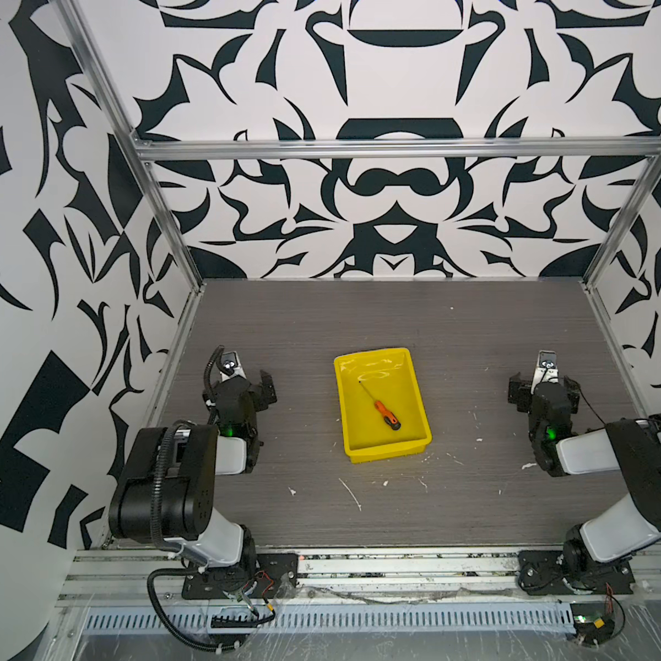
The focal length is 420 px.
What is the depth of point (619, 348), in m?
1.141
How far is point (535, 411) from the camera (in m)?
0.771
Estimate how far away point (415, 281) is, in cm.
128.5
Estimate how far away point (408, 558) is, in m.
0.784
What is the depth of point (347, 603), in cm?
72.7
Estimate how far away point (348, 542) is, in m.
0.795
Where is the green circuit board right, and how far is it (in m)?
(593, 625), 0.713 m
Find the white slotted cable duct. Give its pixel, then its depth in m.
(519, 618), 0.716 m
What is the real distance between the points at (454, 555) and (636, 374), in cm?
67.8
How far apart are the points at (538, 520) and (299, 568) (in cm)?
46.9
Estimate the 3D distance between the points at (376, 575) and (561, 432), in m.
0.425
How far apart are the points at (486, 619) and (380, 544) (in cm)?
21.6
